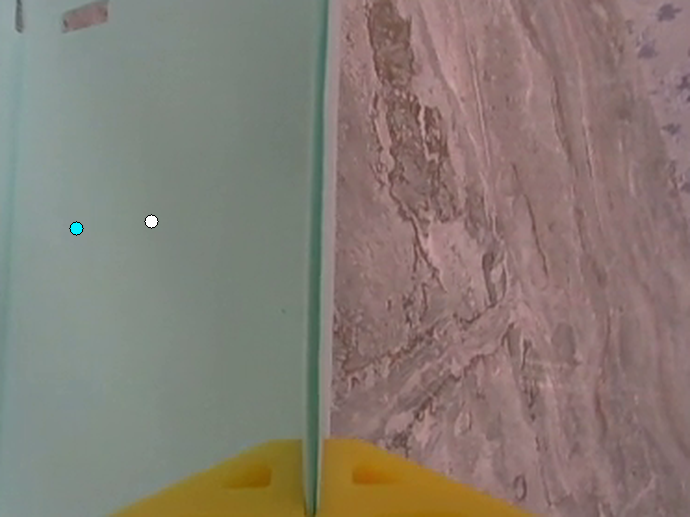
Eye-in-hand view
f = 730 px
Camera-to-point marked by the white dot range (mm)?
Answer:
159 millimeters
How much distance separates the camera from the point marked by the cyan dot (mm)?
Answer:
167 millimeters
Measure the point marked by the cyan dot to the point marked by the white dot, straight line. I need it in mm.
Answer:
22 millimeters
